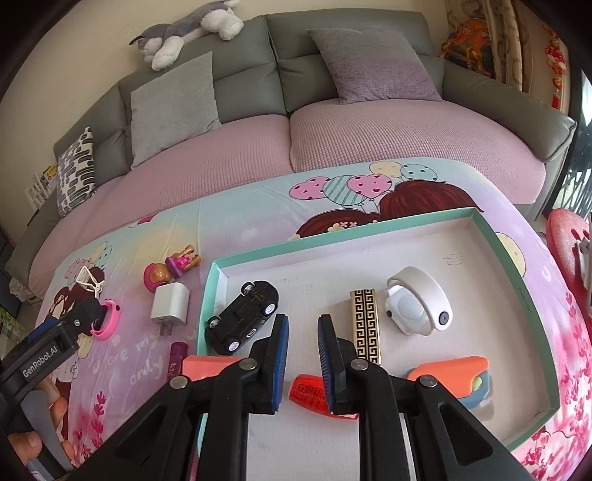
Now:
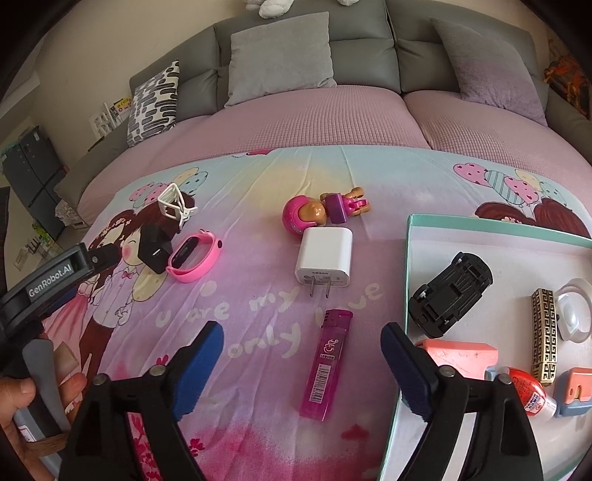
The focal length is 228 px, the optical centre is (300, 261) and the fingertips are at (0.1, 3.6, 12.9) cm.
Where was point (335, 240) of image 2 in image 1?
[169, 293]
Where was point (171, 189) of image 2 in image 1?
[84, 271]
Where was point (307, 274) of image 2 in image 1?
[158, 321]
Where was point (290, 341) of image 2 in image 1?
[158, 368]
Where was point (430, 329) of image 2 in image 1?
[218, 348]
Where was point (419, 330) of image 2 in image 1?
[211, 350]
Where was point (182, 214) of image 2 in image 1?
[95, 288]
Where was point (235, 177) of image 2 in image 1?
[126, 249]
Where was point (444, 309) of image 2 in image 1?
[226, 332]
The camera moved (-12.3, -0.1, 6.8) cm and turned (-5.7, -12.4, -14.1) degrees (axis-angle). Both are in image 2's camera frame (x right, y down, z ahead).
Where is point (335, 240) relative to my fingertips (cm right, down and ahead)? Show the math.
Same point in image 1: (169, 293)
Lens distortion: too large to triangulate
Estimated depth: about 17.8 cm
Right of the camera = (x - centre x) * depth / focal length = (335 - 300) * 17.8 / 228 = 2.7 cm
Down from the camera = (y - centre y) * depth / focal length = (240 - 261) * 17.8 / 228 = -1.6 cm
From the fingertips = (right, down, depth) - fingertips = (2.7, -1.6, 17.8) - (0.1, 3.6, 12.9) = (2.6, -5.2, 4.9) cm
Is that point where the fingertips would close? no
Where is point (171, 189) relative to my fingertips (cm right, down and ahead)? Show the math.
Same point in image 1: (84, 271)
Lens distortion: too large to triangulate
Estimated depth: about 24.7 cm
Right of the camera: about -16.4 cm
Down from the camera: about -9.1 cm
From the fingertips = (right, down, depth) - fingertips = (-16.4, -9.1, 24.7) - (0.1, 3.6, 12.9) = (-16.5, -12.7, 11.8) cm
Is that point where the fingertips would close? no
